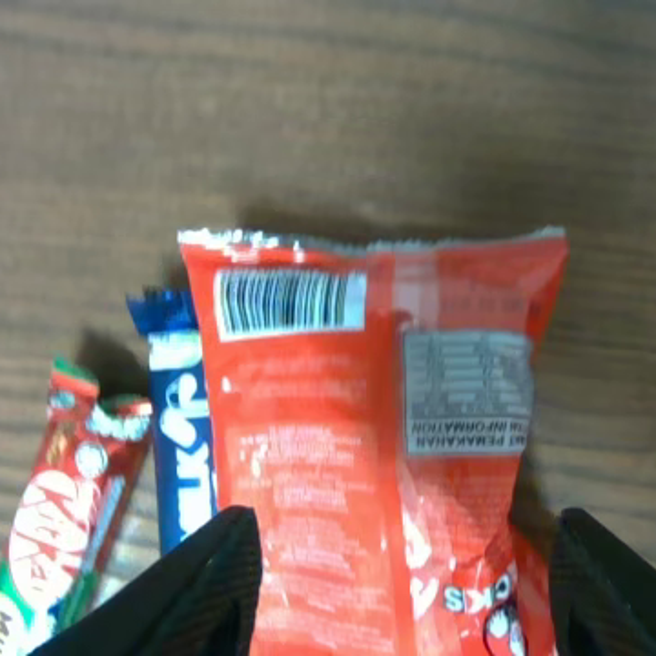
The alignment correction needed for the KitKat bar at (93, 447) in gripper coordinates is 9.6 centimeters left and 4.4 centimeters down.
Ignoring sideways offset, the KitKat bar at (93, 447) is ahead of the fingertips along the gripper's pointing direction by 8.0 centimeters.
